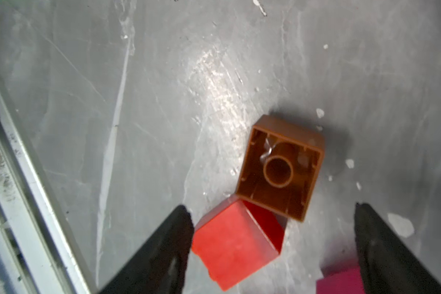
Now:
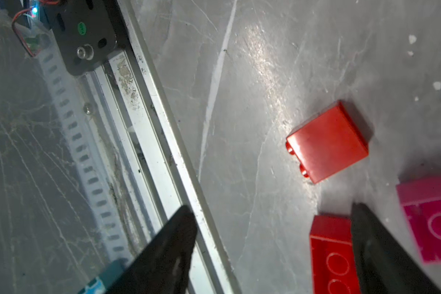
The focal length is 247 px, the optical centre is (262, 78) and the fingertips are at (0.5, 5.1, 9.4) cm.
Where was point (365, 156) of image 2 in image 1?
[277, 255]
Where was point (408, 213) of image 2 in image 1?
out of view
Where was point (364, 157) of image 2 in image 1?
[276, 257]
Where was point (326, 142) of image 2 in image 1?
[232, 241]
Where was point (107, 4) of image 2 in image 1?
out of view
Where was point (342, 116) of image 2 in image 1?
[248, 210]
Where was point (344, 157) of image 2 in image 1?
[254, 258]
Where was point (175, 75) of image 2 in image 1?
[59, 157]
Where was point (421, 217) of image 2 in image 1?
out of view
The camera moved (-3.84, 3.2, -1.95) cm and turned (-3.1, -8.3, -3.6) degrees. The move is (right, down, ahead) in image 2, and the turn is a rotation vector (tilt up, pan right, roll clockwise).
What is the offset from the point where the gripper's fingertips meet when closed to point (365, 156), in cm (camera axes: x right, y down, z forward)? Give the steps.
Same point in image 1: (277, 255)
Lens distortion: small
Corrected for the turn = (277, 255) rotated by (3.1, 8.3, 3.6) degrees = (302, 240)
Disparity in y = 240 - 156 = 84 px
Pixels from centre = 240 - 78 = 162 px
Depth = (focal length * move down - pixels from centre * move ahead) / disparity = (247 * 3.2 - 162 * (-1.95)) / 84 = (790.4 - (-315.9)) / 84 = 1106.3 / 84 = 13.2 cm
Right of the camera: about 5.5 cm
Down from the camera: about 3.9 cm
From the fingertips = (right, down, depth) - fingertips = (5.5, 3.9, 13.2) - (0.5, 5.1, 9.4) = (5.0, -1.2, 3.8) cm
Between the fingers? no
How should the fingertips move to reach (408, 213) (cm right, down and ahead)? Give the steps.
Same point in image 1: out of view, so can't triangulate
Depth: about 12.8 cm
Right of the camera: about 7.6 cm
Down from the camera: about 6.5 cm
From the fingertips = (right, down, depth) - fingertips = (7.6, 6.5, 12.8) - (0.5, 5.1, 9.4) = (7.1, 1.4, 3.4) cm
Between the fingers? no
